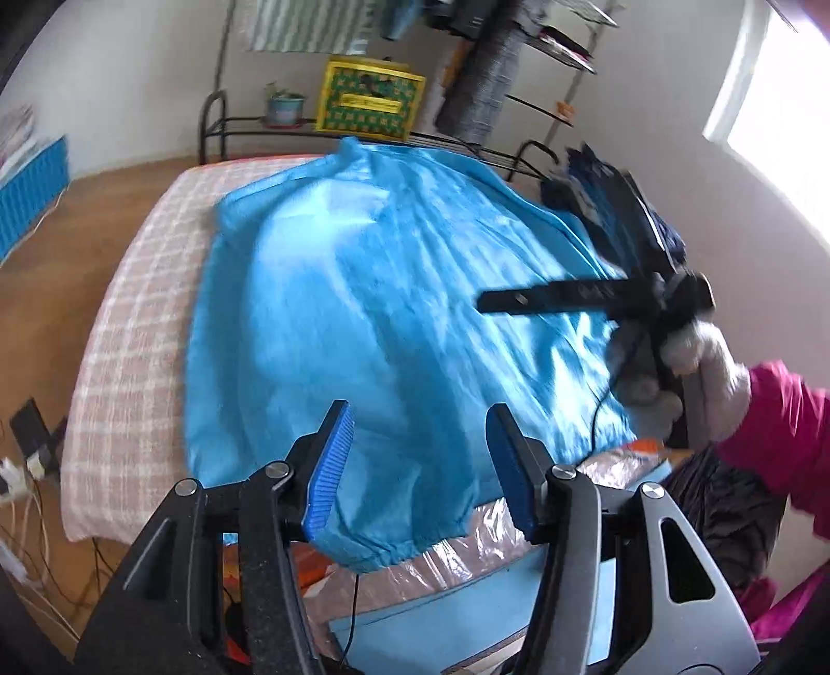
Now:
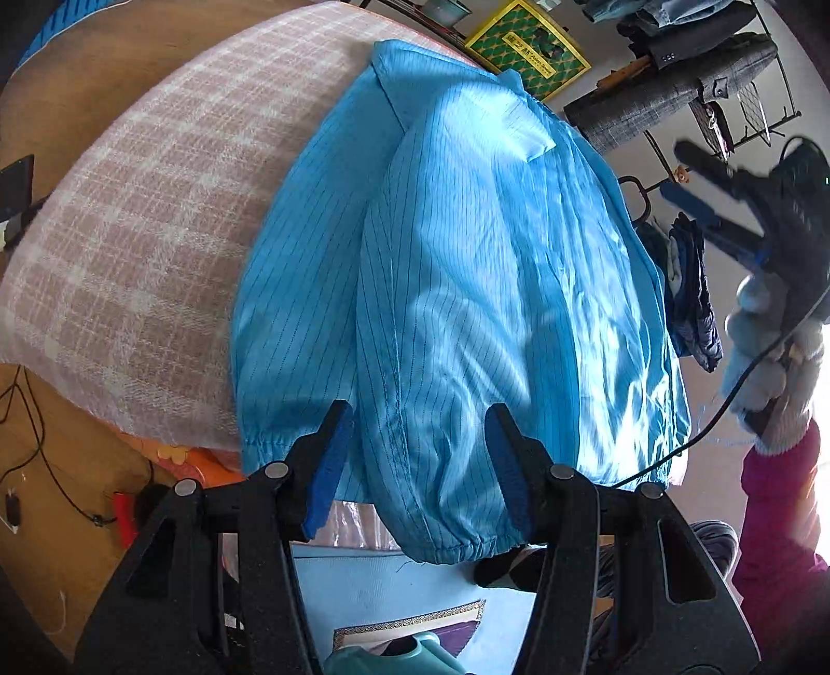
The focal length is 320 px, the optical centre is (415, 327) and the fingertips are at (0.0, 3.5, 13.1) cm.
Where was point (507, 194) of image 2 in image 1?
[353, 269]
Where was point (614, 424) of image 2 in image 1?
[543, 396]
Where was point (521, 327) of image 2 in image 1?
[387, 374]
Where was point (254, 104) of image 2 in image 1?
[155, 316]
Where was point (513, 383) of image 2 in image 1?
[390, 422]
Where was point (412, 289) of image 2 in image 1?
[265, 400]
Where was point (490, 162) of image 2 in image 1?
[331, 251]
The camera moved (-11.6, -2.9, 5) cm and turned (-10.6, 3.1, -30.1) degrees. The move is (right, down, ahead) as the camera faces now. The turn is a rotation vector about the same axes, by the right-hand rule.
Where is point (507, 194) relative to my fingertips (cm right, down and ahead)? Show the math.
In image 1: (353, 269)
Lens distortion: too large to triangulate
Estimated depth ≈ 25.7 cm
Right of the camera ≈ 8.1 cm
Down from the camera ≈ -11.7 cm
Offset = (right, down, depth) - fingertips = (8.1, -11.7, 25.7) - (0.0, 3.5, 13.1) = (8.1, -15.2, 12.6) cm
Would closing now pinch that exact spot? no
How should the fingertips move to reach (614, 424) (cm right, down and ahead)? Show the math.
In image 1: (543, 396)
Lens distortion: too large to triangulate
Estimated depth ≈ 24.5 cm
Right of the camera ≈ 18.5 cm
Down from the camera ≈ 9.1 cm
Offset = (right, down, depth) - fingertips = (18.5, 9.1, 24.5) - (0.0, 3.5, 13.1) = (18.5, 5.6, 11.4) cm
Would closing now pinch that exact spot? no
